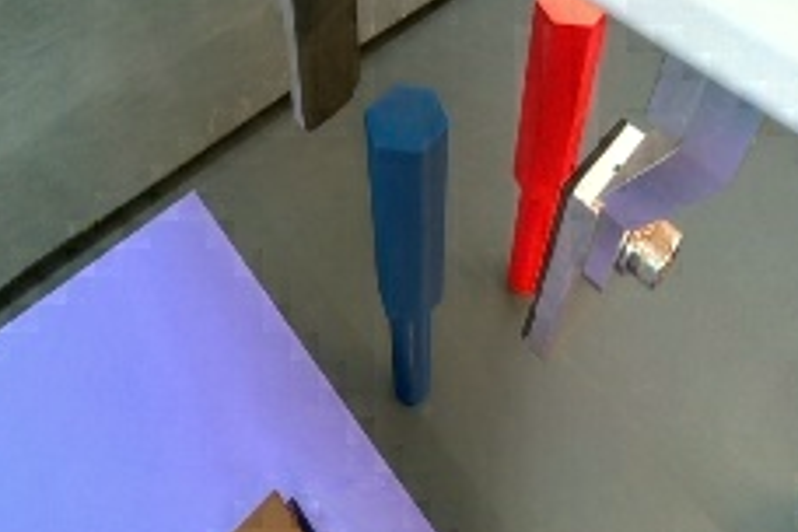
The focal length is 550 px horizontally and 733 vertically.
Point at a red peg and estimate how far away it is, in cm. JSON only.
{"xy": [568, 33], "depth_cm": 16.3}
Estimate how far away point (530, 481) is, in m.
0.202
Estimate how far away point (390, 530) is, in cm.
14.0
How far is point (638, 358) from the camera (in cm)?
22.4
